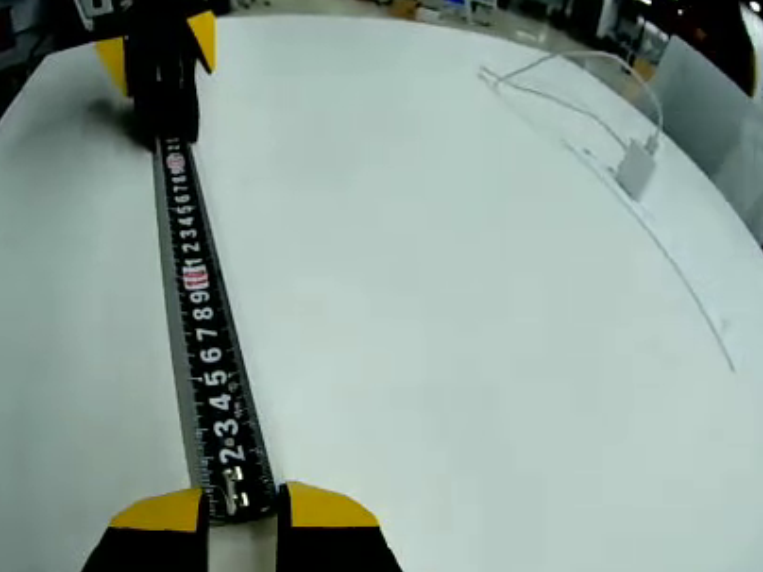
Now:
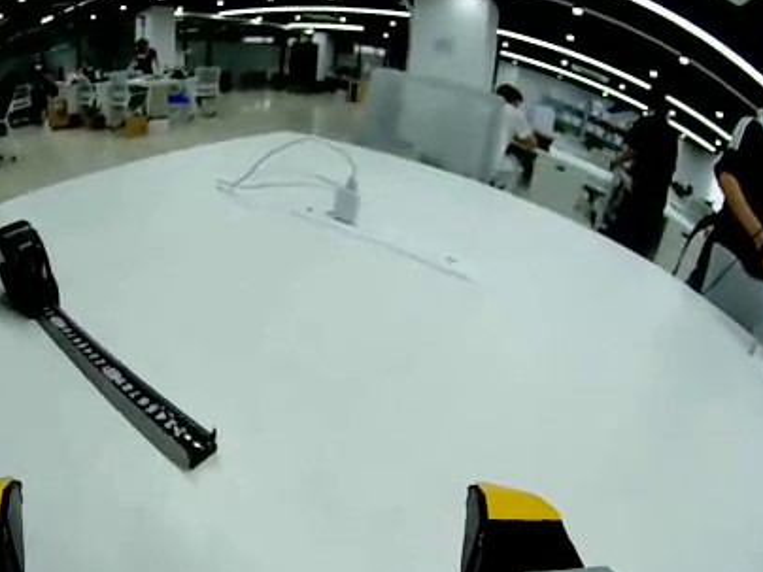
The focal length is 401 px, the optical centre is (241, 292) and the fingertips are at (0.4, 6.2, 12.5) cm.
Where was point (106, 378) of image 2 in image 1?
[178, 280]
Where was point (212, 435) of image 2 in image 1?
[270, 486]
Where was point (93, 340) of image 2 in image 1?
[204, 211]
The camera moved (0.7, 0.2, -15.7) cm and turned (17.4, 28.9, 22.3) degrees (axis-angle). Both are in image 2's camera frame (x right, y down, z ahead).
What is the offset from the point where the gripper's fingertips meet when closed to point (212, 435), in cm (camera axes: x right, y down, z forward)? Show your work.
Match in image 1: (270, 486)
Lens distortion: noticeable, but triangulation still works here
Without the rotation = (270, 486) rotated by (-17.4, -28.9, -22.3) degrees = (169, 692)
Shift in y = 692 - 435 = 257 px
Pixels from centre = 692 - 292 = 400 px
Depth = (focal length · move down - pixels from centre · move ahead) / shift = (401 · 0.2 - 400 · (-15.7)) / 257 = (80.2 - (-6280)) / 257 = 6360.2 / 257 = 24.7 cm
Right of the camera ≈ -1.9 cm
Down from the camera ≈ 9.2 cm
Offset = (right, down, depth) - fingertips = (-1.9, 9.2, 24.7) - (0.4, 6.2, 12.5) = (-2.3, 3.0, 12.2) cm
Would closing now pinch that exact spot? no
